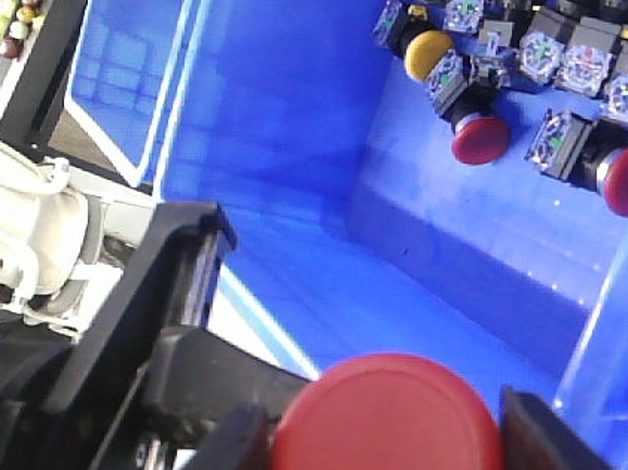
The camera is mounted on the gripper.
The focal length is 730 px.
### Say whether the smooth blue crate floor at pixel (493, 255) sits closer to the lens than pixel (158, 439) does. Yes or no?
no

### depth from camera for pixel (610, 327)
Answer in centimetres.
I'd say 17.8 centimeters.

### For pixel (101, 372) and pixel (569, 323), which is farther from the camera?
Pixel (569, 323) is more distant.

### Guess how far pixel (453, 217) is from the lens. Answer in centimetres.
It's about 46.7 centimeters away.

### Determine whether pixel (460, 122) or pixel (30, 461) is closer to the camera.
Pixel (30, 461), it seems.

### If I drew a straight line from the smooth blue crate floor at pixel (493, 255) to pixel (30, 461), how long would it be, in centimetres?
32.8 centimeters

